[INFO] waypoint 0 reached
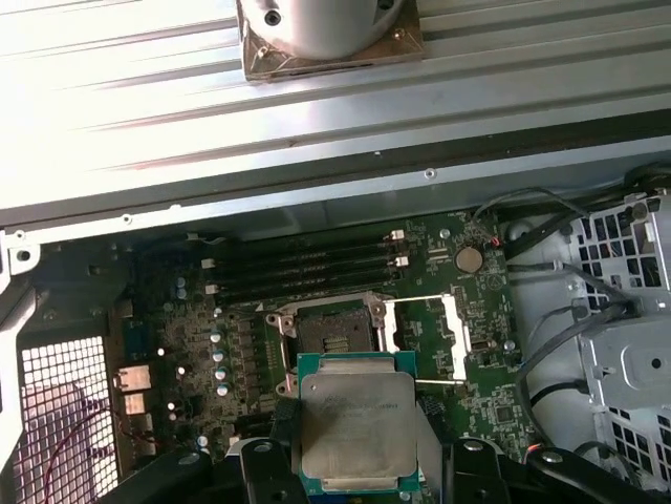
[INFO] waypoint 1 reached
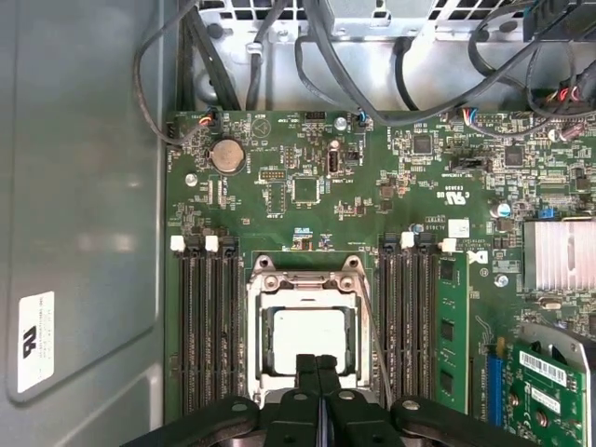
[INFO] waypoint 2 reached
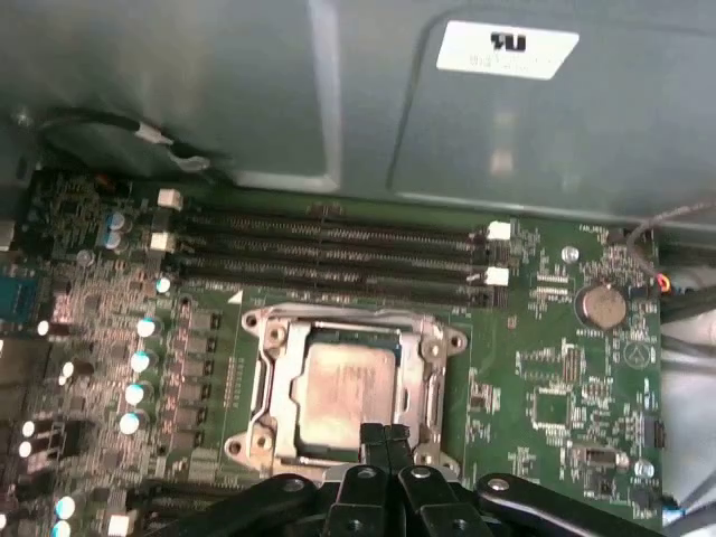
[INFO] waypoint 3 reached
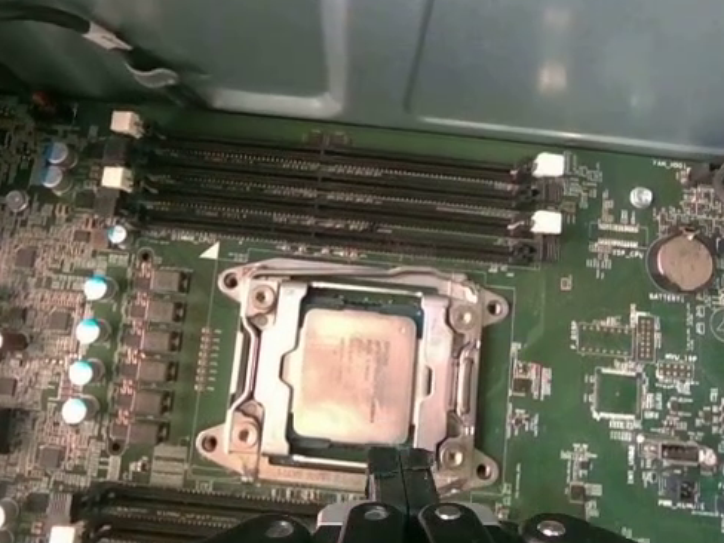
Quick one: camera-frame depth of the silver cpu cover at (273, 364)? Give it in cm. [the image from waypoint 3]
It's 19.9 cm away.

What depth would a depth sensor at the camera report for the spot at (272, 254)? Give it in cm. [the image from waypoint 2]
Approximately 20.7 cm.

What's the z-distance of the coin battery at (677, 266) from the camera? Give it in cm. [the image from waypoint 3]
Estimated at 20.7 cm.

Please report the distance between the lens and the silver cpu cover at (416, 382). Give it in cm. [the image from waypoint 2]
Looks like 19.3 cm.

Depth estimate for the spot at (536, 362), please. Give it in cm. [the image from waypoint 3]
It's 20.8 cm away.

